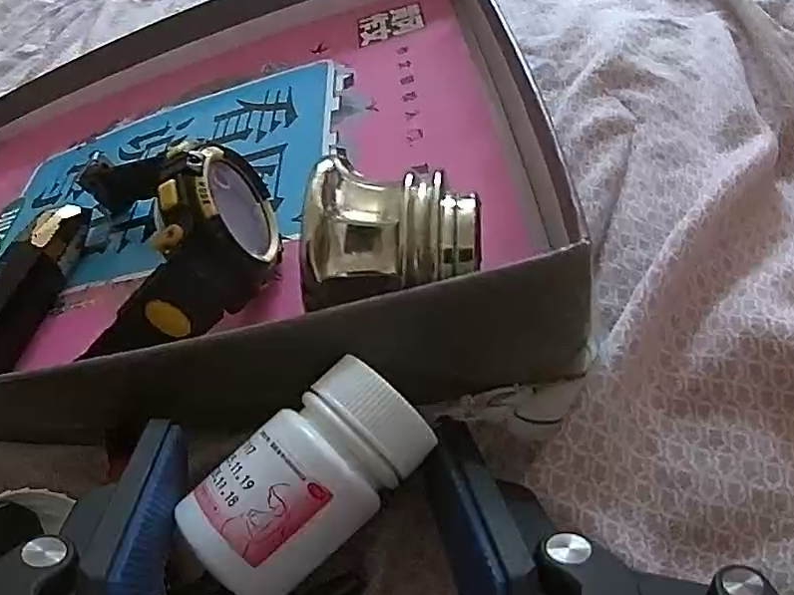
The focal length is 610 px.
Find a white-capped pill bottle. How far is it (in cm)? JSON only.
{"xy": [311, 474], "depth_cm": 10.1}
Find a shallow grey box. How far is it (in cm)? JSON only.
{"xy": [516, 322], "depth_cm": 11.4}
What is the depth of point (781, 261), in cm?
11.3
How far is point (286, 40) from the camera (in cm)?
29.0
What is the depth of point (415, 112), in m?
0.206
